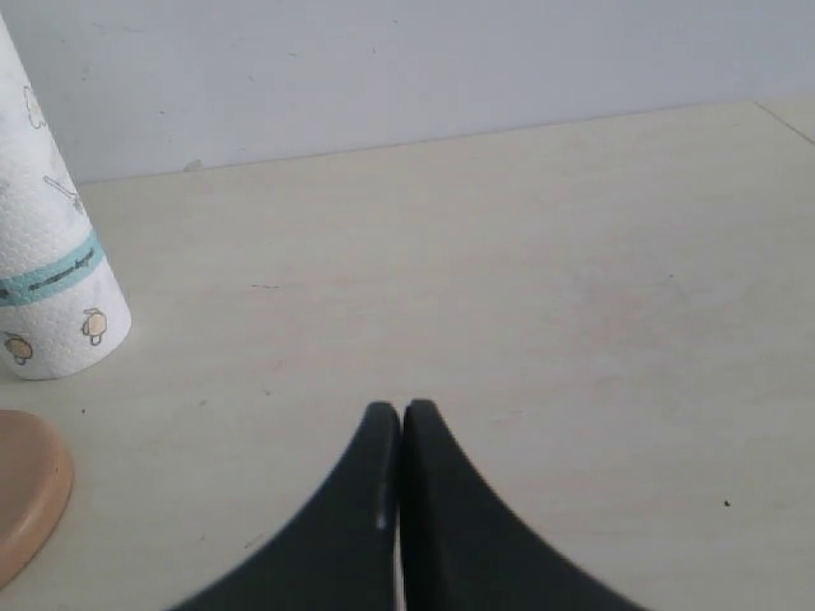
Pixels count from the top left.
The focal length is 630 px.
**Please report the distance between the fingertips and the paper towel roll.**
0.352 m.

